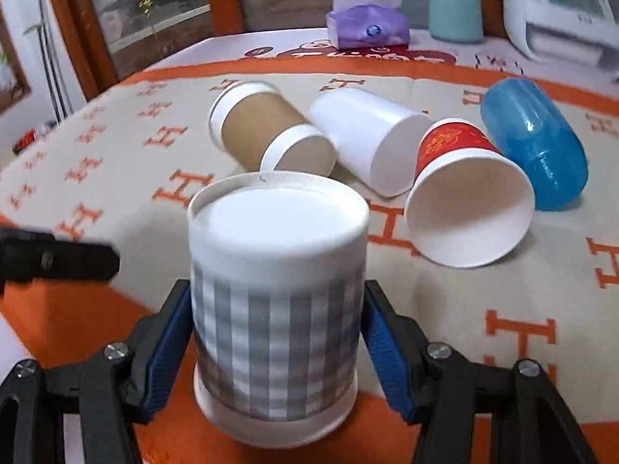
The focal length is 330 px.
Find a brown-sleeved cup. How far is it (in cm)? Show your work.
Location: (255, 124)
Endpoints: (243, 166), (297, 110)
Span in pixels = √((297 - 243)² + (166 - 110)²) = 78 px
Actual span ≈ 5.4 cm
Distance = focal length × actual span / span in pixels = 330 × 5.4 / 78 = 22.8 cm
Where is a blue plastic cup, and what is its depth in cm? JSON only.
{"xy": [527, 127], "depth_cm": 17.2}
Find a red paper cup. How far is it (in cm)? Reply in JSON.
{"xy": [470, 202], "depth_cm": 15.5}
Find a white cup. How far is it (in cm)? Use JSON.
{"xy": [375, 134], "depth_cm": 19.3}
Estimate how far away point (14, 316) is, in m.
0.186
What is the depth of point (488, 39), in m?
0.513
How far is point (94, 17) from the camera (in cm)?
101.8
